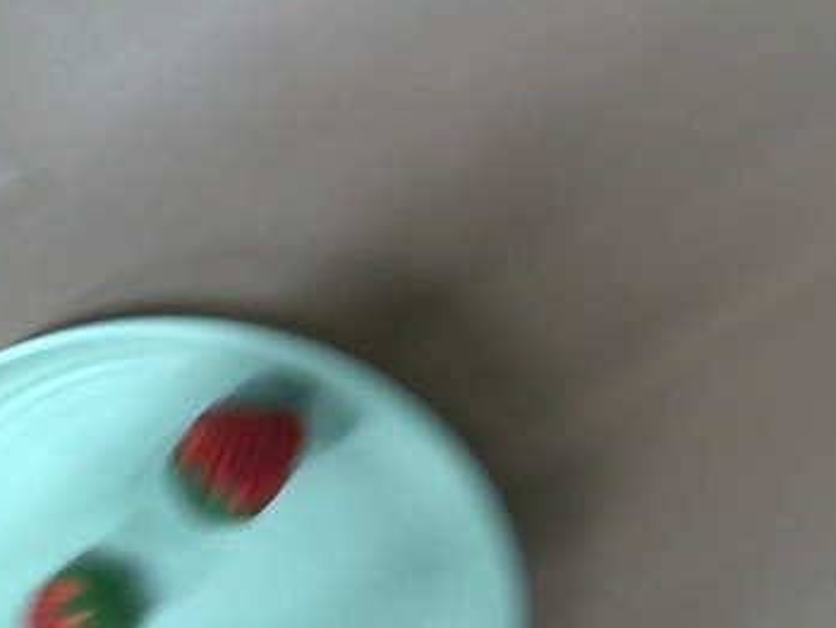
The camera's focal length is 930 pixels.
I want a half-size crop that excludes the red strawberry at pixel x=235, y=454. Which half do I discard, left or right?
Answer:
Left
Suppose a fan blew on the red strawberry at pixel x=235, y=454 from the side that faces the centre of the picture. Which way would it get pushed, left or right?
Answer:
Left
